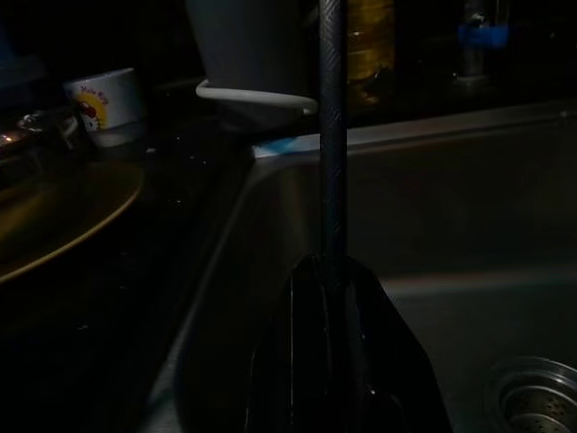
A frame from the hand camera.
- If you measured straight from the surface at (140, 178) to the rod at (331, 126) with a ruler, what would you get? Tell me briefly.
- approx 9.6 in
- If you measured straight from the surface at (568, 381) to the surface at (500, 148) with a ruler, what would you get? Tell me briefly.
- approx 9.2 in
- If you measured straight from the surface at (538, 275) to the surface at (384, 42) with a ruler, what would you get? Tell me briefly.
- approx 12.7 in
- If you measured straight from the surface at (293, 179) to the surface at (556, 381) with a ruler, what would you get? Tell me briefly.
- approx 12.6 in
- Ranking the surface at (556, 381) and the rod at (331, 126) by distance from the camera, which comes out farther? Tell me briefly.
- The surface at (556, 381) is further away.
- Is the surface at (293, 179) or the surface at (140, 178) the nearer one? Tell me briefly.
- That's the surface at (140, 178).
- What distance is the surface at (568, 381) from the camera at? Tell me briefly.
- It's roughly 14.7 in from the lens.
